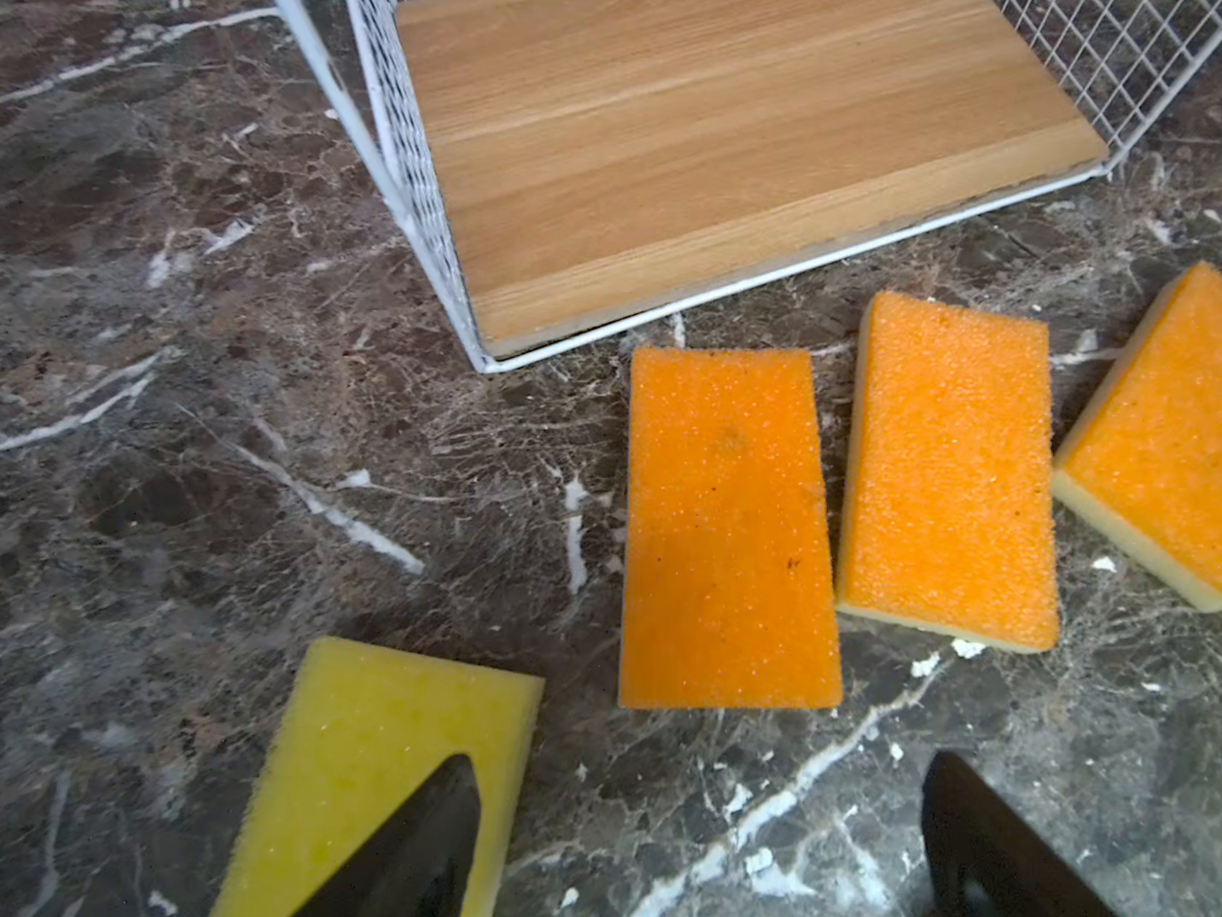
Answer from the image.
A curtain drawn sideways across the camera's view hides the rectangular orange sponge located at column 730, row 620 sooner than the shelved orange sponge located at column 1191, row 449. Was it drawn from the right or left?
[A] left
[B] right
A
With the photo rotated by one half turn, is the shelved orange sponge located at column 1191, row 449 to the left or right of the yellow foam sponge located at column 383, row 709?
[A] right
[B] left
B
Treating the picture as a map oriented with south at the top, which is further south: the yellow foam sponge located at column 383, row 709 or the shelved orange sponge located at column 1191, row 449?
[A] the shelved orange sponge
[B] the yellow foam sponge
A
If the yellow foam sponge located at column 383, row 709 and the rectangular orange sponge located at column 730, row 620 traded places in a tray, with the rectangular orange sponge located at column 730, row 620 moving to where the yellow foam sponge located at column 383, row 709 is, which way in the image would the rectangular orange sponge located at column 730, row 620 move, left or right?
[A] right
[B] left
B
